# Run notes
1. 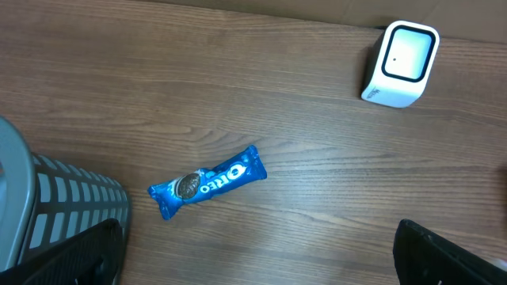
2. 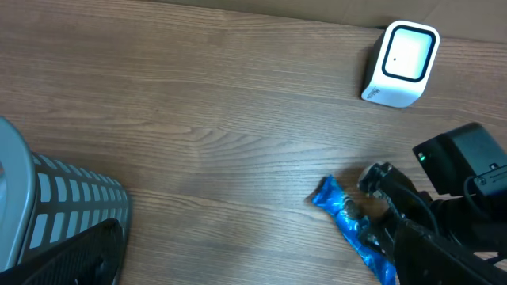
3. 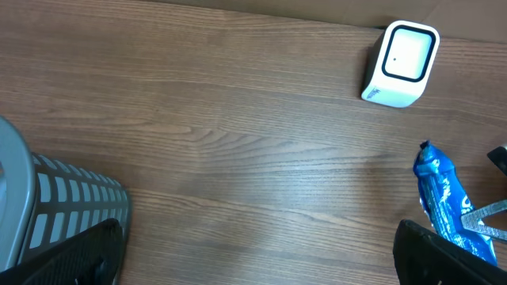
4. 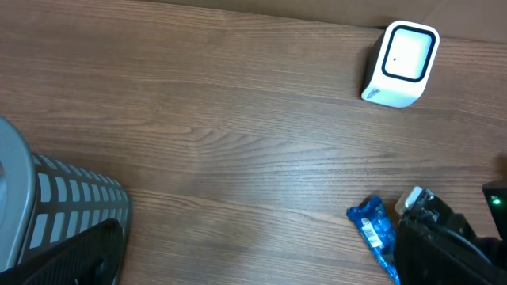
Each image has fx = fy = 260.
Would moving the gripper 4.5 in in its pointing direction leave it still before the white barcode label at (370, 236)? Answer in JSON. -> {"result": true}
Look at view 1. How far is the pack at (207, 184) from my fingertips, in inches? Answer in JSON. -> {"result_in": 13.4}
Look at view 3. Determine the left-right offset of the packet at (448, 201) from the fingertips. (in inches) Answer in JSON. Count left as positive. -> {"left_in": -9.2}
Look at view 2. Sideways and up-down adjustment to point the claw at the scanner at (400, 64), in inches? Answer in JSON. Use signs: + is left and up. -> {"left_in": -9.5, "up_in": 0.1}
